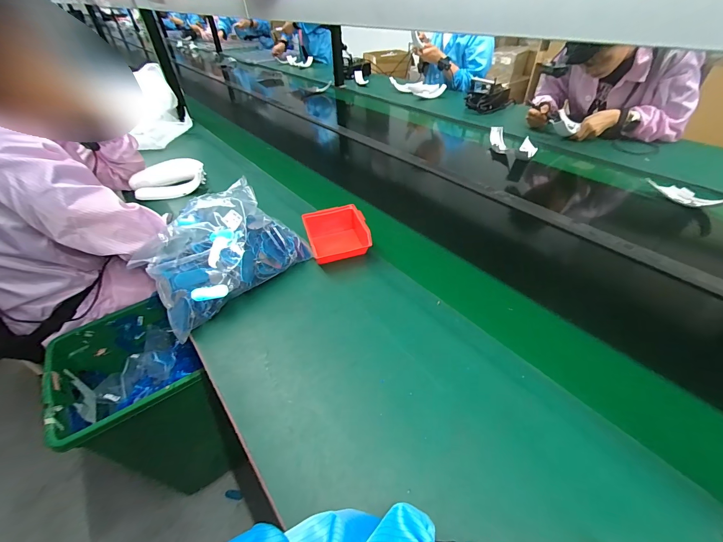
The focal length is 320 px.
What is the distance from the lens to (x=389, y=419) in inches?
16.91

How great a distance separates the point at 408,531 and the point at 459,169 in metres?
1.97

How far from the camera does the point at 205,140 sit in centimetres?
124.3

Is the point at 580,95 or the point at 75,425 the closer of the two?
the point at 75,425

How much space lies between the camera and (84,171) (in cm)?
64.2

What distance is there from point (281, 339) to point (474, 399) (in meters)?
0.31

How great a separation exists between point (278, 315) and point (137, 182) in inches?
27.00

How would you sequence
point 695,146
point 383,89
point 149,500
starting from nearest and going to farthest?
point 149,500 < point 695,146 < point 383,89

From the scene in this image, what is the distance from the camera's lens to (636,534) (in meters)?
0.34

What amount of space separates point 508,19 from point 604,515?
0.54 metres

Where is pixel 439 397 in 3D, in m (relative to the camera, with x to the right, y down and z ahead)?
(0.110, 0.178, 0.448)

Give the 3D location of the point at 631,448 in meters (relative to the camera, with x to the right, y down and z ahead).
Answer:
(0.344, 0.226, 0.403)

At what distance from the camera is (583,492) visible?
36.8 cm

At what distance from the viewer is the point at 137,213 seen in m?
0.67

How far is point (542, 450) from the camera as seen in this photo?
399mm

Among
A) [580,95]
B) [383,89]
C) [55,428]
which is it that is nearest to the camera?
[55,428]

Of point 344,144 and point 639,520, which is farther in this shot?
point 344,144

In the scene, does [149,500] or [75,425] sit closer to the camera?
[75,425]

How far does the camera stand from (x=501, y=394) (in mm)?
447

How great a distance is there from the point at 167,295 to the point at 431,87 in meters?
1.71

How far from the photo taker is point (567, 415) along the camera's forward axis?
1.404 ft

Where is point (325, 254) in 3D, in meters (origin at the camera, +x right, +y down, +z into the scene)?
(-0.073, -0.033, 0.645)
